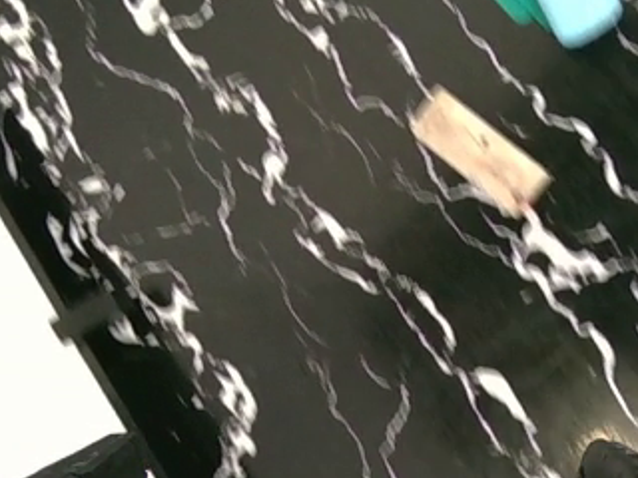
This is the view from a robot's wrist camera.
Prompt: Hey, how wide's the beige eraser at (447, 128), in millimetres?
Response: 21 millimetres or so.

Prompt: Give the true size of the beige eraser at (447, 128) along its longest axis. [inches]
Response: Maybe 2.3 inches.

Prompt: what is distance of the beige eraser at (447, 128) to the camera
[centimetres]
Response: The depth is 30.1 centimetres.

